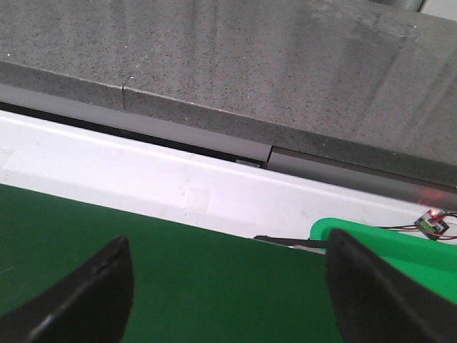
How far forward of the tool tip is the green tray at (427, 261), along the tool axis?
28.5 cm forward.

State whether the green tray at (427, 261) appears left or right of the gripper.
Right, as far as I can tell.

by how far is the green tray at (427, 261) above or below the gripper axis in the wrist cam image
That's 20.5 cm down, gripper frame.

